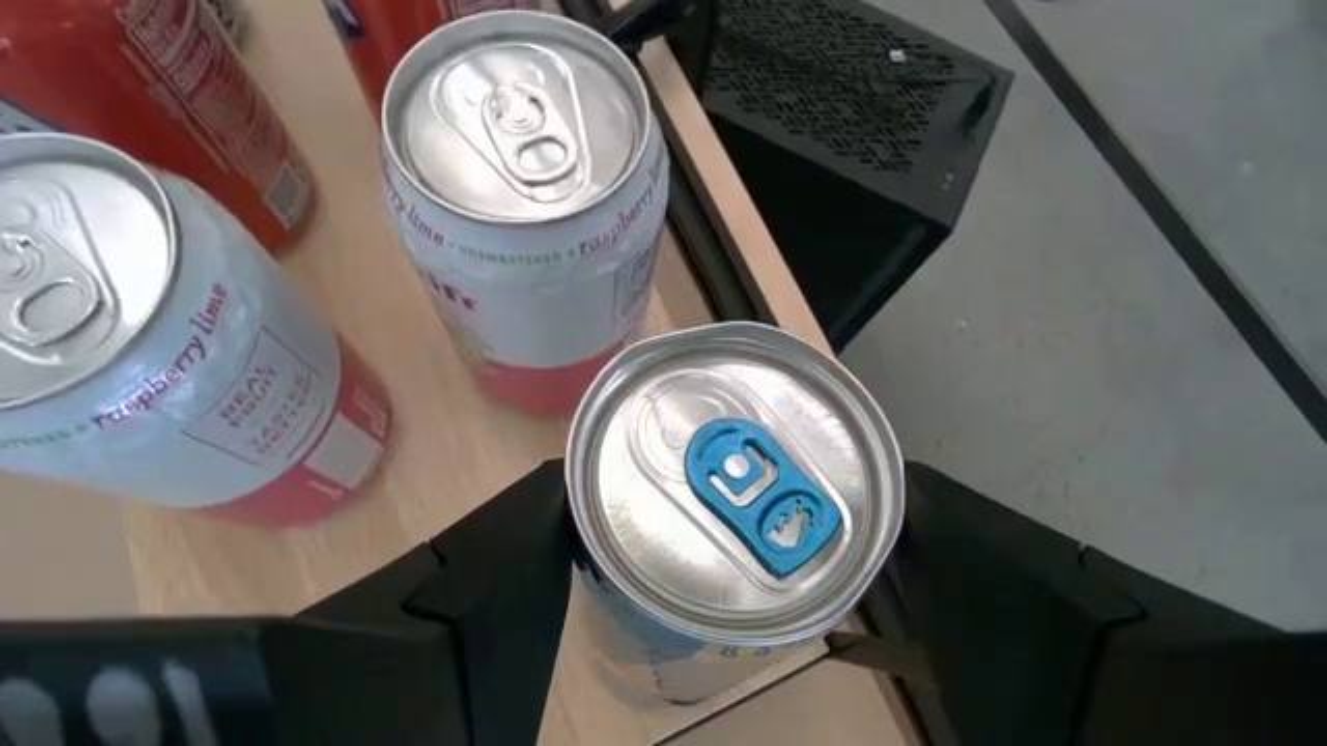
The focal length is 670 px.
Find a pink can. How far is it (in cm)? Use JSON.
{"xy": [527, 197], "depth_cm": 13.6}
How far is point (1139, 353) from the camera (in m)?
1.344
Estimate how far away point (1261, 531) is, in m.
1.222
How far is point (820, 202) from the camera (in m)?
0.734
